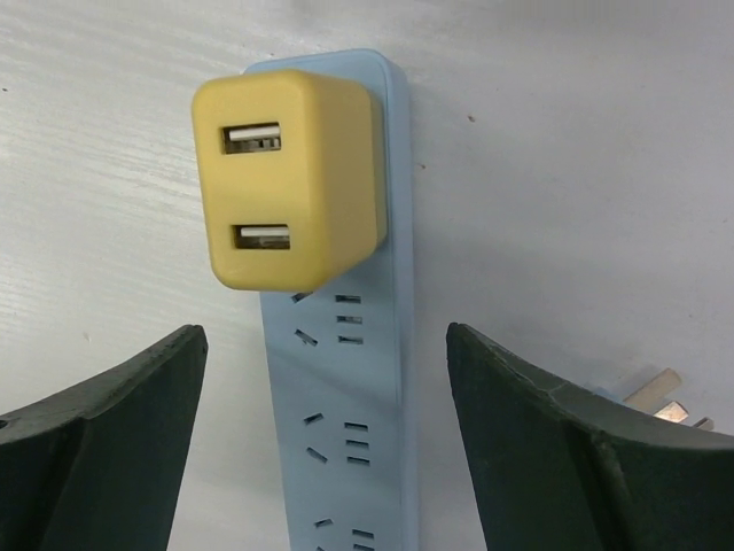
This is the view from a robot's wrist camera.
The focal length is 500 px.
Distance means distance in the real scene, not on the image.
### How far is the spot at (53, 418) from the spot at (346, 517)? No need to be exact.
12 centimeters

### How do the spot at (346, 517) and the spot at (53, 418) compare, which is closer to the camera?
the spot at (53, 418)

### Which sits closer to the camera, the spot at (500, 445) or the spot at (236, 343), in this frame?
the spot at (500, 445)

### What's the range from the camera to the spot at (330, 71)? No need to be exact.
13 centimeters

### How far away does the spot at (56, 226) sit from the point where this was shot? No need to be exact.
17 centimeters

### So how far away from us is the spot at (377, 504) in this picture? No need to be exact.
16 centimeters

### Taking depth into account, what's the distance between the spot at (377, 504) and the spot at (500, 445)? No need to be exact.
7 centimeters

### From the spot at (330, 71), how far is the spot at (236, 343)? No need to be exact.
10 centimeters

